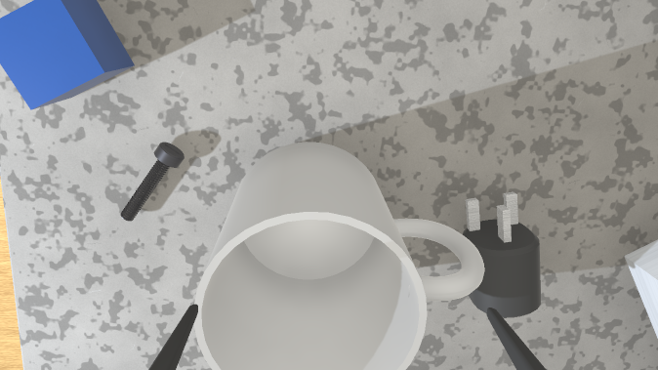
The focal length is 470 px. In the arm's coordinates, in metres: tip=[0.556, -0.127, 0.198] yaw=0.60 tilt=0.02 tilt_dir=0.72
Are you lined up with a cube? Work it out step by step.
Cube: at (57, 47)
Going straight down, the gripper lands at: (328, 200)
Error right in the image ≈ -0.125 m
Error up in the image ≈ 0.086 m
Image right, in the arm's axes = (cos(yaw), sin(yaw)) = (cos(0.60), sin(0.60)) = (0.825, 0.565)
Image up, in the arm's axes = (-sin(yaw), cos(yaw)) = (-0.565, 0.825)
Move = error right · image right + error up · image up = -0.125 · (0.825, 0.565) + 0.086 · (-0.565, 0.825) = (-0.152, 0.000) m
New position = tip + move = (0.556, -0.127) + (-0.152, 0.000) = (0.404, -0.127) m
Distance to move = √((-0.152)² + 0.000²) = 0.152 m
Lined up (within 0.02 m)? 0.152 ≥ 0.02, so no
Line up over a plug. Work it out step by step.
Plug: at (505, 260)
Going straight down, the gripper lands at: (328, 200)
Error right in the image ≈ 0.091 m
Error up in the image ≈ -0.017 m
Image right, in the arm's axes = (cos(yaw), sin(yaw)) = (cos(0.60), sin(0.60)) = (0.825, 0.565)
Image up, in the arm's axes = (-sin(yaw), cos(yaw)) = (-0.565, 0.825)
Move = error right · image right + error up · image up = 0.091 · (0.825, 0.565) + (-0.017) · (-0.565, 0.825) = (0.085, 0.037) m
New position = tip + move = (0.556, -0.127) + (0.085, 0.037) = (0.641, -0.090) m
Distance to move = √(0.085² + 0.037²) = 0.093 m
Lined up to begin with (within 0.02 m)? 0.093 ≥ 0.02, so no
